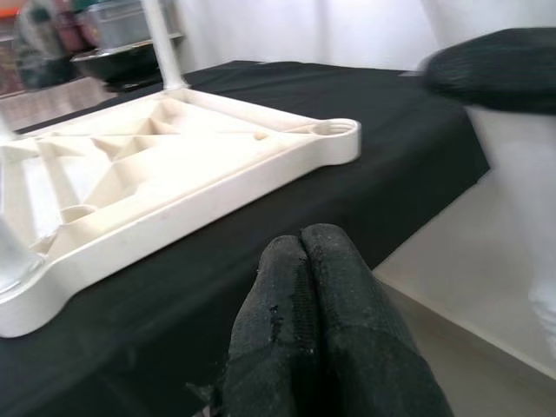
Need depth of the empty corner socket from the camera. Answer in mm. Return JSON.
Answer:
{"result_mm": 397}
